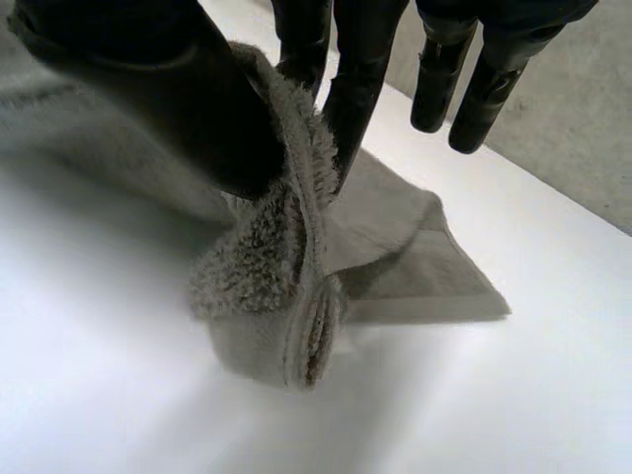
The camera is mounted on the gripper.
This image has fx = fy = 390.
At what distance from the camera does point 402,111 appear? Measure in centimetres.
I'd say 67cm.
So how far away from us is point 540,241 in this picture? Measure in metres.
Looks like 0.50m.
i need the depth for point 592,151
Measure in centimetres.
Looks like 57cm.
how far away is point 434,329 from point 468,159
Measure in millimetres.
Close to 340mm.
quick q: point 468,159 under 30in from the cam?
Yes.
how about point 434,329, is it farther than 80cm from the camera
No.
